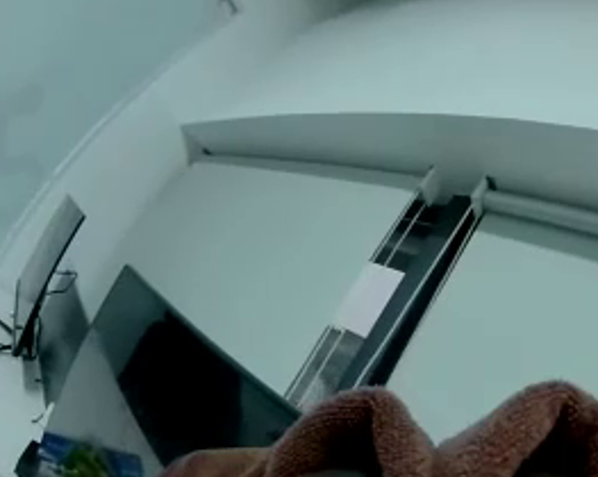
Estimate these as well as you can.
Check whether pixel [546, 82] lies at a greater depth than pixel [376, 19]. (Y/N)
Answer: N
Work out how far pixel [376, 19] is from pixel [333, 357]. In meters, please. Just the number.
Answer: 1.480
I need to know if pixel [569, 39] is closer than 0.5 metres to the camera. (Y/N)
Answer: N
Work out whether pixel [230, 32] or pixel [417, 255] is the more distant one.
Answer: pixel [230, 32]
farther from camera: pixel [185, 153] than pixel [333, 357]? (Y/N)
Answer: Y
